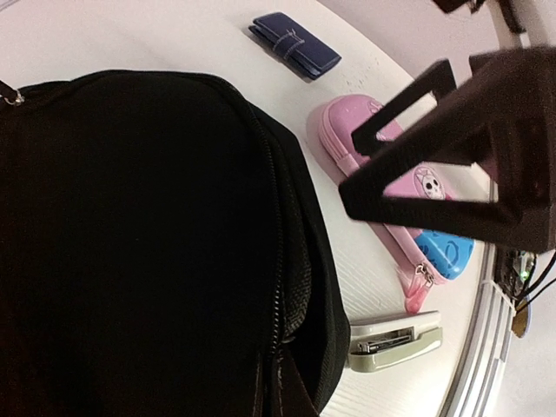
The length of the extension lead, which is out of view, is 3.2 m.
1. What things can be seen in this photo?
There is a black bag with a zip, a dark blue wallet-like item, a pink and blue zipped case, a stapler, a white table, some cables and part of a dark gripper.
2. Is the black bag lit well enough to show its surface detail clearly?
No, most of the black bag is so dark that little of its surface detail shows.
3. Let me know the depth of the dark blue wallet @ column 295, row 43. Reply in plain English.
Approximately 30.4 centimeters.
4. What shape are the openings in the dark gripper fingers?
The openings are angular, with straight sides and slightly rounded corners.
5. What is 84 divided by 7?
84 divided by 7 is 12.
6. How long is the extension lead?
The extension lead is 3.2 m long.
